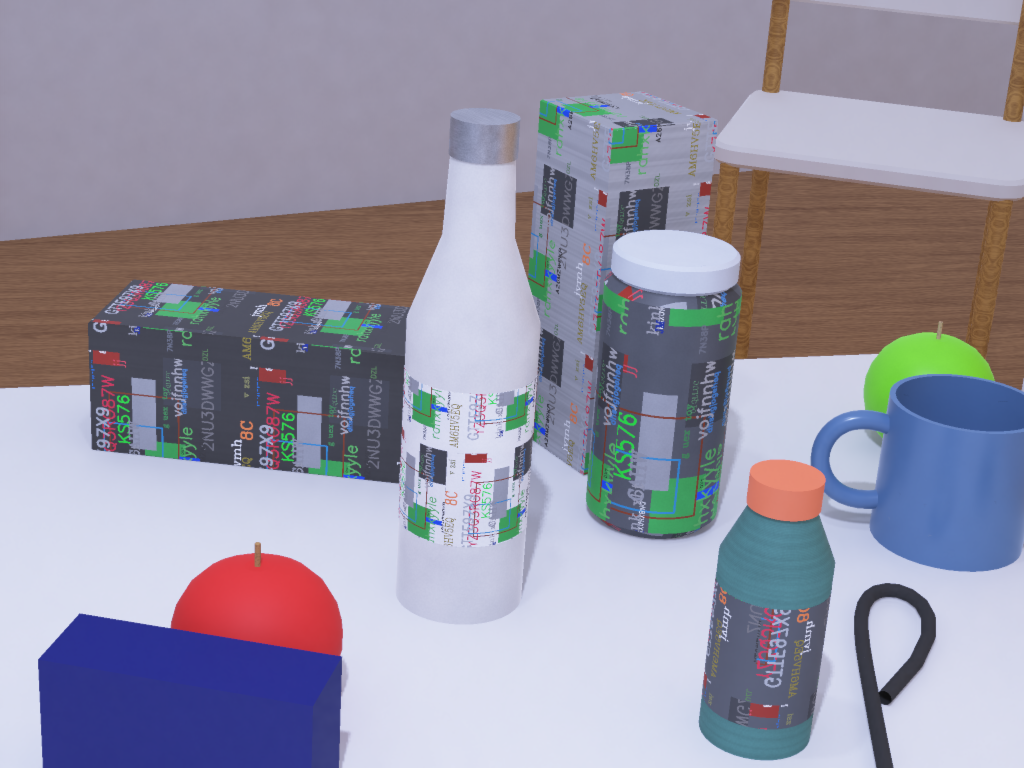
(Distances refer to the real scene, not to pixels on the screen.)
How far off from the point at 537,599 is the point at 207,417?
22.3 centimetres

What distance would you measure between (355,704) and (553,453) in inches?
11.08

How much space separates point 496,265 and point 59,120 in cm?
273.5

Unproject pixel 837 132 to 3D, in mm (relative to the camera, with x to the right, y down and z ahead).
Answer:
(481, -372, 2609)

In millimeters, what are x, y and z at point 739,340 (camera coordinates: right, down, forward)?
(386, -74, 2996)

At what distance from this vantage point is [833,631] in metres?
0.828

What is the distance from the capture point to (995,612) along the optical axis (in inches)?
33.66

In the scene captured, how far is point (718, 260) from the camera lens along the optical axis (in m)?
0.862

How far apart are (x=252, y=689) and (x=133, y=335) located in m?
0.336

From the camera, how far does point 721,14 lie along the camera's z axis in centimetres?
397.8

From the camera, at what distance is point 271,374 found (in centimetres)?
93.3

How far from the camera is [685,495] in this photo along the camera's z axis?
0.893m

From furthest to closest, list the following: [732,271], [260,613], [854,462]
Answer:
[854,462], [732,271], [260,613]

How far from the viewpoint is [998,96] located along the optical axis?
176.67 inches

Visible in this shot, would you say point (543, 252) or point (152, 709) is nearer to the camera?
point (152, 709)

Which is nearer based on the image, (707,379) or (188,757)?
(188,757)

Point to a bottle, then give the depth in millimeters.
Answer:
[769,617], 700 millimeters

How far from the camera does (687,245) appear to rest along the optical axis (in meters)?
0.882
